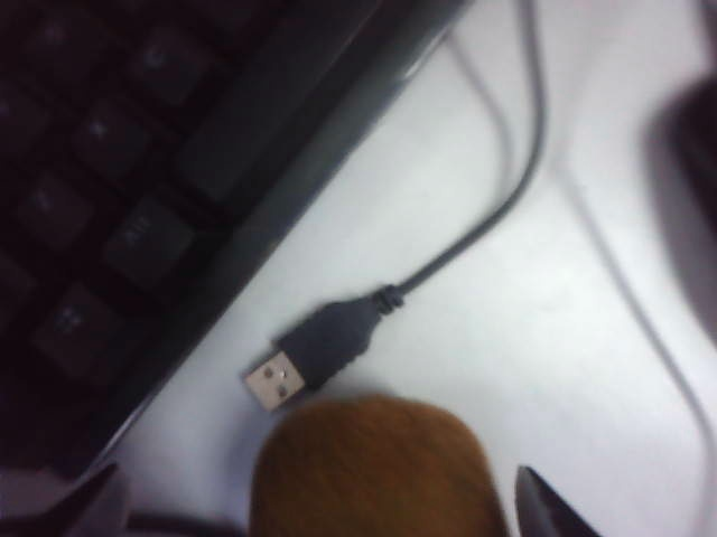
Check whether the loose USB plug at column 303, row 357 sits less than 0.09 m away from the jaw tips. Yes.
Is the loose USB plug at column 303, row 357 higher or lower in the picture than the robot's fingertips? Higher.
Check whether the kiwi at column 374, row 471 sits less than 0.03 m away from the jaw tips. Yes.
